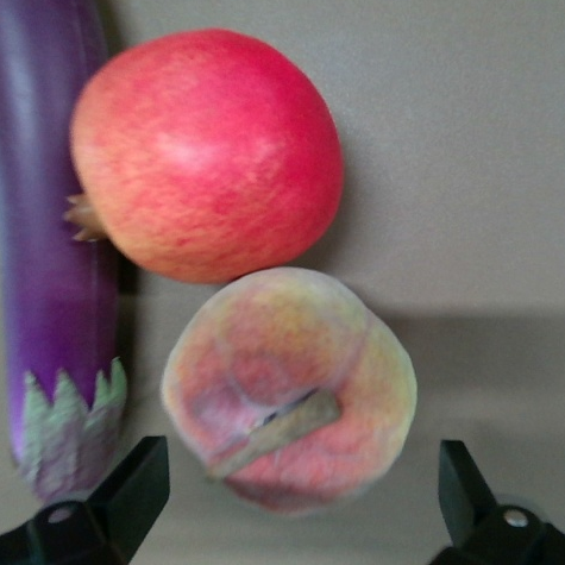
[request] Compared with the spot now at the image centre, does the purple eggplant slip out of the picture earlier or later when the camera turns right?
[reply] Earlier.
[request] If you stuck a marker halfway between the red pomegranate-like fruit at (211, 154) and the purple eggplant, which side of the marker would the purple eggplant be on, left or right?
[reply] Left.
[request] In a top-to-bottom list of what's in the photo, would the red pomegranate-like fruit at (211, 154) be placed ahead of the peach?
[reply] Yes.
